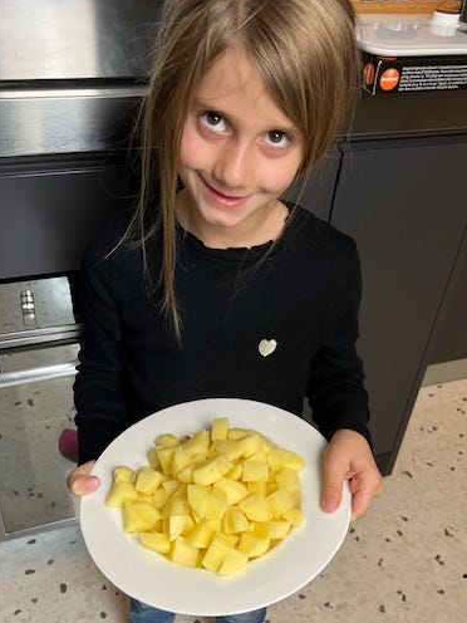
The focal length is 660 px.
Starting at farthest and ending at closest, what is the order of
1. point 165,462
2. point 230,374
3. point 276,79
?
point 230,374
point 165,462
point 276,79

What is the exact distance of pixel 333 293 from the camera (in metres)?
0.90

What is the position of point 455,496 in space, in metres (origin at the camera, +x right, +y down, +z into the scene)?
(0.51, 0.42, 1.52)

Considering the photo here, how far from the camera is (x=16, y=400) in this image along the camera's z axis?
1.08 m

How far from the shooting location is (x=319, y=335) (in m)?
0.93

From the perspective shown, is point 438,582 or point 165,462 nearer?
point 165,462

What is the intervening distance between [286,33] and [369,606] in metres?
1.08

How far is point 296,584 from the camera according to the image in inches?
26.9

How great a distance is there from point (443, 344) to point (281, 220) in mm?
971

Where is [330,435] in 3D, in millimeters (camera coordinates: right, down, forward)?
(136, 172, 922)

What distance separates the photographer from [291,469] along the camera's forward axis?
2.60 ft

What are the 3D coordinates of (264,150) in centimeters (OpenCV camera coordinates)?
(3, -17, 70)

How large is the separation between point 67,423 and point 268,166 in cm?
69

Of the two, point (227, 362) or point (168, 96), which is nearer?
point (168, 96)

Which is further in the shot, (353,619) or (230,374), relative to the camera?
(353,619)

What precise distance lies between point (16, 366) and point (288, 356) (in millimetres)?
425

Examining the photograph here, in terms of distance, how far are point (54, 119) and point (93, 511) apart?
0.46m

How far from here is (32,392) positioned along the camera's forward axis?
109cm

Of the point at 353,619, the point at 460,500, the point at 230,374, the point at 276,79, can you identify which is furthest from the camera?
the point at 460,500

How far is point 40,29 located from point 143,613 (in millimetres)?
934

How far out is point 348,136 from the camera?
3.04 ft

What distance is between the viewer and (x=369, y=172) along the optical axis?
1012 mm

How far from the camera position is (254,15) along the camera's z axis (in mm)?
648
